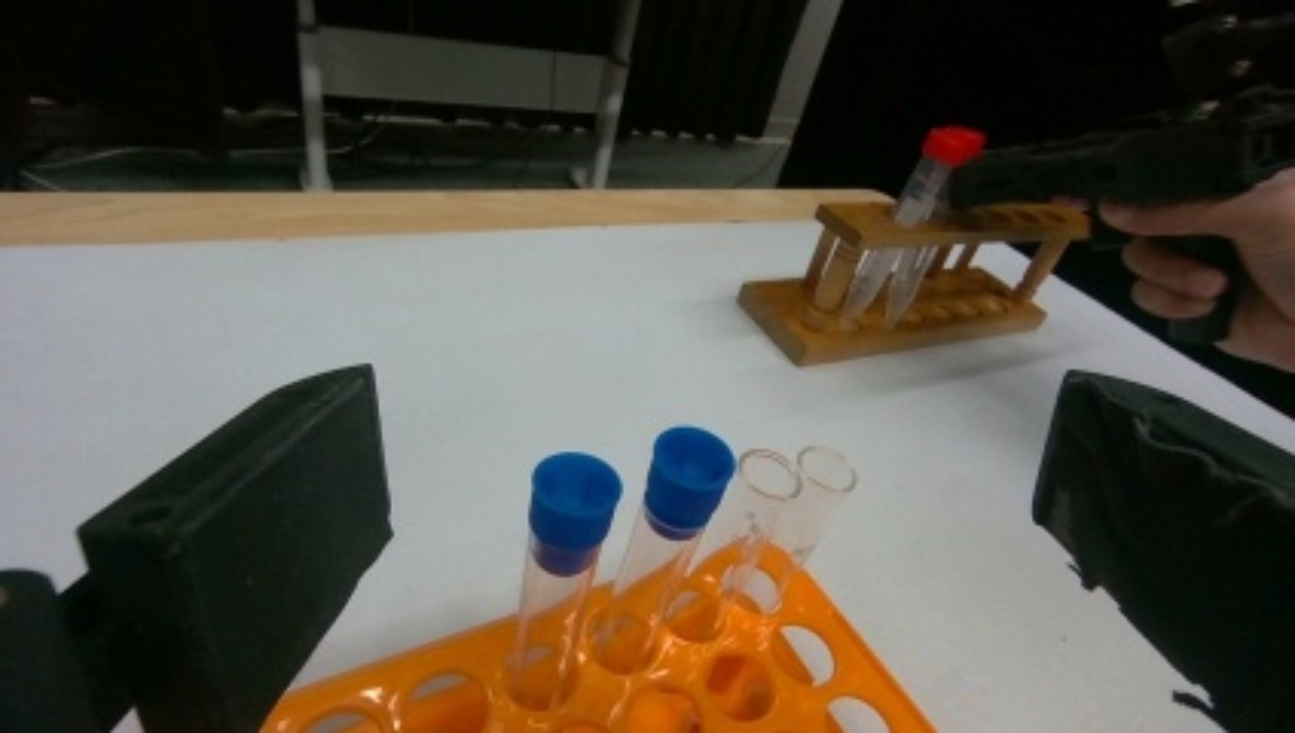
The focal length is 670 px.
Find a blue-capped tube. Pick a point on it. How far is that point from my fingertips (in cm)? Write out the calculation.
Where the fingertips would meet: pixel (704, 411), depth ≈ 11.4 cm
Blue-capped tube: pixel (694, 465), depth ≈ 13.3 cm
Ahead = object depth − fingertip depth = 13.3 − 11.4 = 1.9 cm
Right of the fingertips ≈ 0.0 cm
Down from the fingertips ≈ 1.2 cm
Distance = √(ahead² + right² + down²) = √(1.9² + 0.0² + 1.2²) = 2.2 cm
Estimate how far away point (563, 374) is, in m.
0.33
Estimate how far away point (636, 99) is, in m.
2.40
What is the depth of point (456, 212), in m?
0.47
